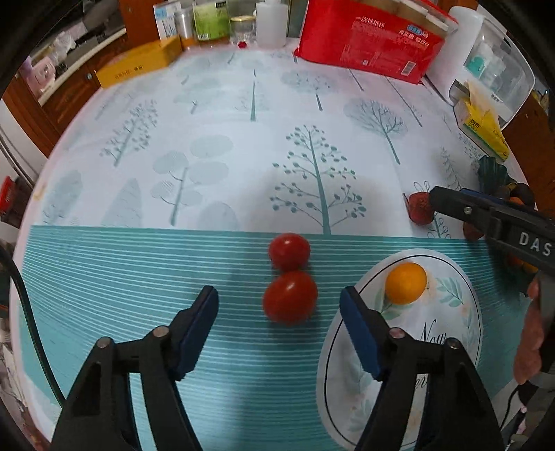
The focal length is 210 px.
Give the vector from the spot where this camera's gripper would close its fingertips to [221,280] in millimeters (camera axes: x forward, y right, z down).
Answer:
(18, -39, -2)

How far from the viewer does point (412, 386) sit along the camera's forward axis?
4.4cm

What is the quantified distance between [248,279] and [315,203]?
8.2cm

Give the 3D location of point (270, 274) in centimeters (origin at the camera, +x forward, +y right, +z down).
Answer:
(15.2, -0.4, 2.8)

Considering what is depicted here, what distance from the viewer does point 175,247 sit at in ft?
0.509

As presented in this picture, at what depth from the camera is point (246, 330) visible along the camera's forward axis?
13.7 cm

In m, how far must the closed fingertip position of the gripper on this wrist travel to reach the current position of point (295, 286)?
0.014

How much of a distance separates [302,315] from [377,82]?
39.1 cm

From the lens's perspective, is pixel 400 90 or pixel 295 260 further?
pixel 400 90

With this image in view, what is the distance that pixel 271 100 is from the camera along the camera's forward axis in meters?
0.225

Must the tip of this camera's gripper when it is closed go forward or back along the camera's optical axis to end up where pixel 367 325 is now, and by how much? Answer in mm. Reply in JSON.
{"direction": "back", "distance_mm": 51}

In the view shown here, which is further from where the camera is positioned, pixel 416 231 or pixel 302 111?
pixel 302 111

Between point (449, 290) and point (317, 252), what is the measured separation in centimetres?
14.3

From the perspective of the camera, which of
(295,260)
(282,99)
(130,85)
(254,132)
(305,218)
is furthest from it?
(130,85)

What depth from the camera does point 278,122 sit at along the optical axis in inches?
8.25

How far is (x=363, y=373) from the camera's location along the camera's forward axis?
127 millimetres

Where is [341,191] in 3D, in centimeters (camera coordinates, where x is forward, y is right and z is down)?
(18.1, 5.8, -3.9)

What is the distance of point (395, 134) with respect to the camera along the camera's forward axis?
22.0cm

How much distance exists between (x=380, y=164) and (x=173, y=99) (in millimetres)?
278

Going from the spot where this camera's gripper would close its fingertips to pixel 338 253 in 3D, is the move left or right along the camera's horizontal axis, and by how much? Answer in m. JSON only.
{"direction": "right", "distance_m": 0.048}

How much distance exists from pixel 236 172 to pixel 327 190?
0.270 feet

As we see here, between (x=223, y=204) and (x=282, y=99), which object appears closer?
(x=223, y=204)

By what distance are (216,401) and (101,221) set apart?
191 mm

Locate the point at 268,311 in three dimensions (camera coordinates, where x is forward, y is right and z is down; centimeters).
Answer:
(12.3, -0.5, 4.6)

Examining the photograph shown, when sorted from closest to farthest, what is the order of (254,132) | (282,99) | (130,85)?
(254,132) < (282,99) < (130,85)

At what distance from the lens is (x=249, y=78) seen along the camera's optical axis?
0.806ft

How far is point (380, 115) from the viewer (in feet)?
0.760
